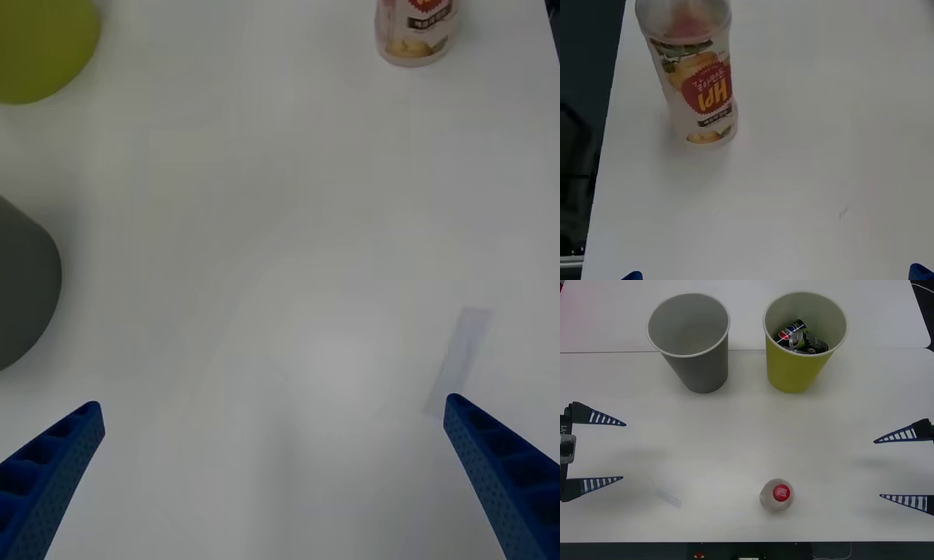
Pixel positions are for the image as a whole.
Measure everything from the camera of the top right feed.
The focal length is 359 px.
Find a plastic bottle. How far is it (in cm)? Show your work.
Pixel: (688, 34)
Edges: (641, 32), (731, 14)
Size in pixels = sqrt((731 - 641)^2 + (32 - 14)^2) = 92 px
Real size: about 6.3 cm
Depth = focal length * real size / size in pixels = 359 * 6.3 / 92 = 24.6 cm
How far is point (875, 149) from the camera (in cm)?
38.5
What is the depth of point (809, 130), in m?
0.390
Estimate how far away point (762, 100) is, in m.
0.404
